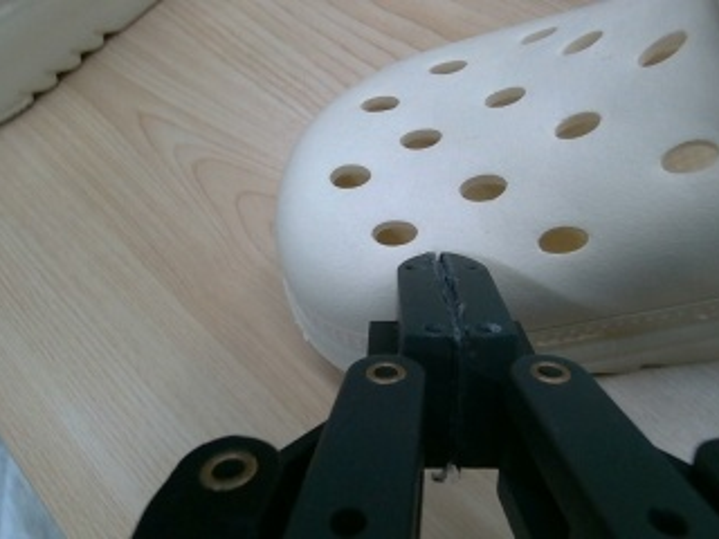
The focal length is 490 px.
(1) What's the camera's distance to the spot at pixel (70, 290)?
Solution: Looks like 21.1 centimeters.
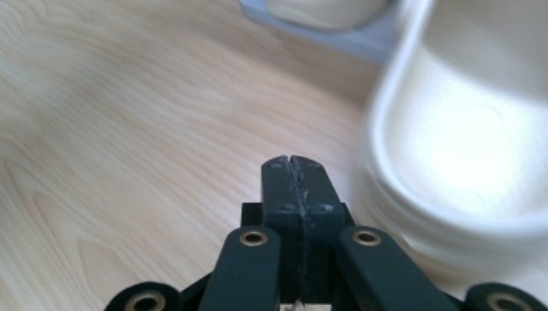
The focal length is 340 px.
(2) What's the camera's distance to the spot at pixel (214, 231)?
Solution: Looks like 18.6 centimeters.
